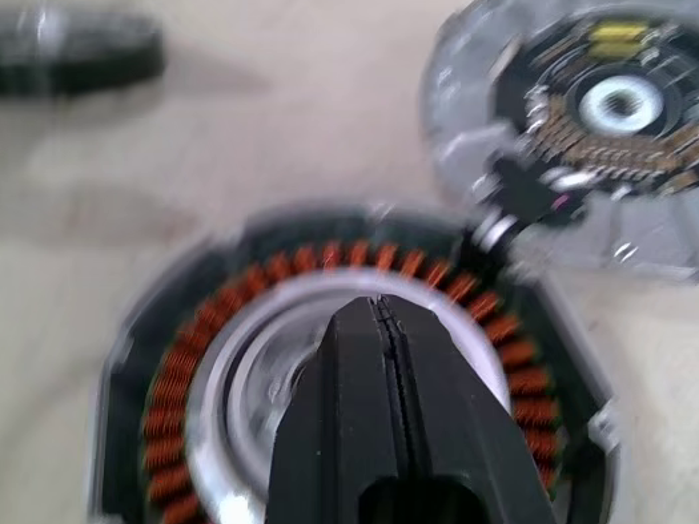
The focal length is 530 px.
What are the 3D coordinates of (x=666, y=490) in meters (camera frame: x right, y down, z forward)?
(0.061, 0.044, 0.103)

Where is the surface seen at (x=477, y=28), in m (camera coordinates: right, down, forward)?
(0.030, -0.056, 0.127)

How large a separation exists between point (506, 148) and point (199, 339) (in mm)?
78

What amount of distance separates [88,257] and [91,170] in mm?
39

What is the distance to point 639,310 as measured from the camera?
129mm

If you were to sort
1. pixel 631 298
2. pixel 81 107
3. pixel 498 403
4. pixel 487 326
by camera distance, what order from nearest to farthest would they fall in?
pixel 498 403
pixel 487 326
pixel 631 298
pixel 81 107

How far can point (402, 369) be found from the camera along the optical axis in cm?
6.9

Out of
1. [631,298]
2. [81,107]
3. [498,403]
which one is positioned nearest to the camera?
[498,403]

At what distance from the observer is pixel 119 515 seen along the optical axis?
0.089m

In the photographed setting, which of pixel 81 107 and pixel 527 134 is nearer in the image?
pixel 527 134

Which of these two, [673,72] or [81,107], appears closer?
[673,72]

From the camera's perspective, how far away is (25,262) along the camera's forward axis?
0.148 meters

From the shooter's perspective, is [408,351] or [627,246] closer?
[408,351]

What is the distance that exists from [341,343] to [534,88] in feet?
0.261

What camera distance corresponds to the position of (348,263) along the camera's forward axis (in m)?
0.117

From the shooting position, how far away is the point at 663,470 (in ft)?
0.344

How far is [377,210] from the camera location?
0.410 ft

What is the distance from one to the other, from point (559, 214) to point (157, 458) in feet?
0.303

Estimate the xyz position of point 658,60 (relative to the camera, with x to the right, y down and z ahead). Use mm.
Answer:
(70, -46, 122)

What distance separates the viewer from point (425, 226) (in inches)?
4.74

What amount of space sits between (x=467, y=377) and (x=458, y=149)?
0.214 feet

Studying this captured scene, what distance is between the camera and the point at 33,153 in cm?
17.9

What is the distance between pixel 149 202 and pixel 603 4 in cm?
13.5
